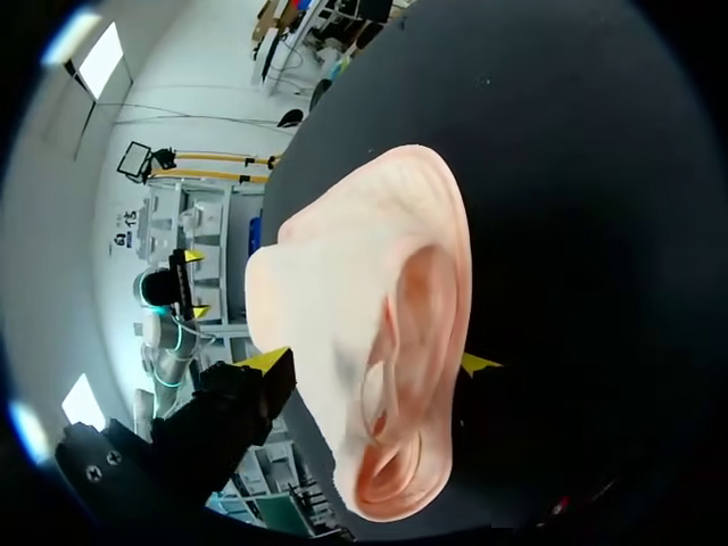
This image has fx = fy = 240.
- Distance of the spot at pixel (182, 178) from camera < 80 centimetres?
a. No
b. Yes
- a
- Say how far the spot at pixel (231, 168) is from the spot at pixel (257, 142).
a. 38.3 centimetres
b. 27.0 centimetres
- a
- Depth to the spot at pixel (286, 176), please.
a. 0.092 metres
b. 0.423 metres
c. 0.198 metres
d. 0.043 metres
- b
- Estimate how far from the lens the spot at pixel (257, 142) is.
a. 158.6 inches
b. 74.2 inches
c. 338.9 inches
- b
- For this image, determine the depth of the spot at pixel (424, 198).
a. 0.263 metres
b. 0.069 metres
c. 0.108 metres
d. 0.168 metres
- c
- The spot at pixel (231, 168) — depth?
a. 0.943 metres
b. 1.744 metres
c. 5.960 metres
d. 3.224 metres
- b
